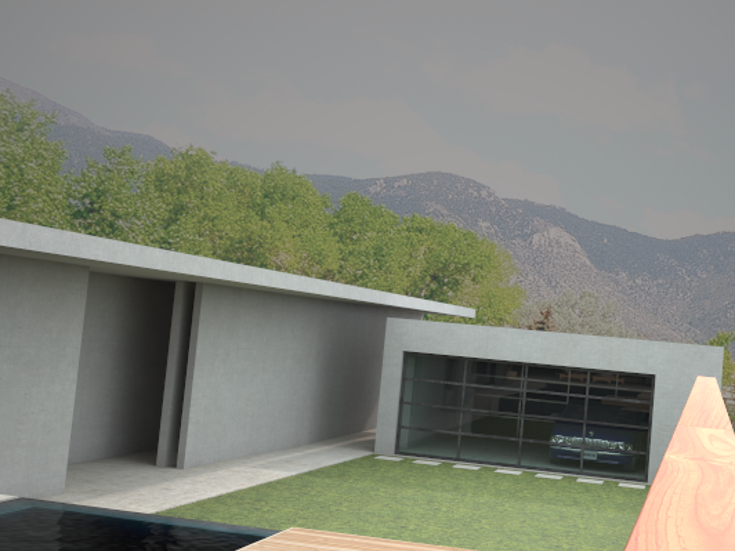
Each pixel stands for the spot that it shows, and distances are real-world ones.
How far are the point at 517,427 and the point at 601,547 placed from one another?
9.04 metres

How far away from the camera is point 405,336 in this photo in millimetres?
25113

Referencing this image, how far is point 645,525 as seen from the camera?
1363 millimetres

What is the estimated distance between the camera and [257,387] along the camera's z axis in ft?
74.4

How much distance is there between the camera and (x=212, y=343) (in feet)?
67.2

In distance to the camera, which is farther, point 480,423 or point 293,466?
point 480,423

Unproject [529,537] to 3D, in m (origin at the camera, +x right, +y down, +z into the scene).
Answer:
(2.11, 3.39, 15.82)

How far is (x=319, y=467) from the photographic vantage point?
2171cm

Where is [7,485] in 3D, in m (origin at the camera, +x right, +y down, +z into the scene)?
(-4.25, 2.49, 14.95)

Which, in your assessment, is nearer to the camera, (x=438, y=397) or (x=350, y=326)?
(x=438, y=397)

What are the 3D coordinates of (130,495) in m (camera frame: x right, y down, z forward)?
(-3.12, 2.91, 16.58)

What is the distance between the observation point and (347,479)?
66.9 feet

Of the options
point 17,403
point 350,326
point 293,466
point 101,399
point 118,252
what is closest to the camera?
point 118,252

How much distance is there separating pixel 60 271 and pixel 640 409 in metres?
12.7

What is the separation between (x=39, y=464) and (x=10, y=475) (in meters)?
0.64

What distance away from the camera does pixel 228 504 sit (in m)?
16.6

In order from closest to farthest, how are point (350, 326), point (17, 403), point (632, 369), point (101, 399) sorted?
point (17, 403) < point (101, 399) < point (632, 369) < point (350, 326)

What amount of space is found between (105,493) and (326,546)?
791 centimetres

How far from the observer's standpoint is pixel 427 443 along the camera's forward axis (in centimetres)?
2500

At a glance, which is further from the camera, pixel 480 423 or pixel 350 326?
pixel 350 326

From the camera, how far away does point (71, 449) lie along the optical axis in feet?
63.4

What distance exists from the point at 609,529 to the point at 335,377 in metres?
11.0

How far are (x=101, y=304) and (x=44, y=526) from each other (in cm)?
954
